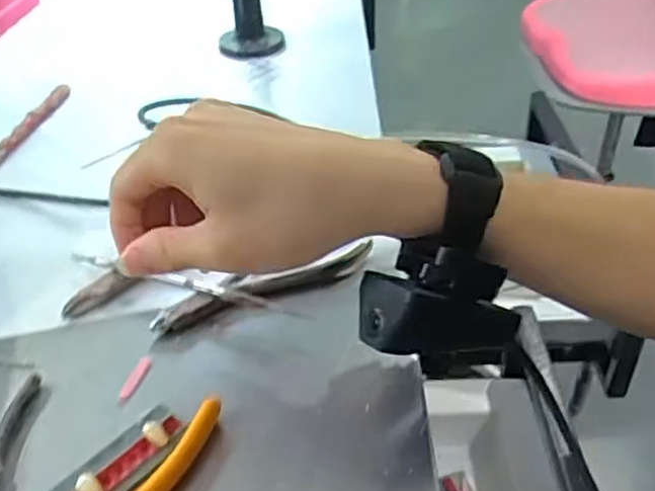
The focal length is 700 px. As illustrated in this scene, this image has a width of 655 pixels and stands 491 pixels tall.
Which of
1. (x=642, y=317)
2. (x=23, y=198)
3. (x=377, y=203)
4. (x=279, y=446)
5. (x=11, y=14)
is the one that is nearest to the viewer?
(x=377, y=203)

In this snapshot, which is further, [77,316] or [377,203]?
[77,316]

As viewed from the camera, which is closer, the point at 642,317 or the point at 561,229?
the point at 561,229

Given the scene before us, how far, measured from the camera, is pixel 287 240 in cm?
28.2

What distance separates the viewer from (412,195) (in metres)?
0.282

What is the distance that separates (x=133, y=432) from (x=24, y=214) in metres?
0.223

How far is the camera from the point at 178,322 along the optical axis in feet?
1.190

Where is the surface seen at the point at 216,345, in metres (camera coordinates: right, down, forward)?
(-0.057, 0.052, 0.357)

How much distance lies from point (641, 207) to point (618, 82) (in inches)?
39.01

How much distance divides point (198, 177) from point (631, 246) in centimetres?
20.1

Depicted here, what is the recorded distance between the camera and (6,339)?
37.0cm

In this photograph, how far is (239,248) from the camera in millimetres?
287

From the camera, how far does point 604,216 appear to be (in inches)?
12.75

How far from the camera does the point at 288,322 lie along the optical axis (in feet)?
1.167

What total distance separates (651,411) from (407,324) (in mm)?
1068

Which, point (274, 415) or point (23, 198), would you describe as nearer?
point (274, 415)

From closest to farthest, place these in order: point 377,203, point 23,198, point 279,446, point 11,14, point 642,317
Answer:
point 377,203 < point 279,446 < point 642,317 < point 23,198 < point 11,14

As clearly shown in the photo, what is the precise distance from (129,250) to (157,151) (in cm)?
5.9

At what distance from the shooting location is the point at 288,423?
324 mm

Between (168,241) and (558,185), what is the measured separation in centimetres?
17.8

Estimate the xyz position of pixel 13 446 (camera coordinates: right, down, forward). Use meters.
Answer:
(-0.142, 0.091, 0.312)

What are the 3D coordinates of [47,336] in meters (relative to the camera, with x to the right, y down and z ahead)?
(-0.149, 0.049, 0.369)

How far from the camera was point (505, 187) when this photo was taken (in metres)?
0.294
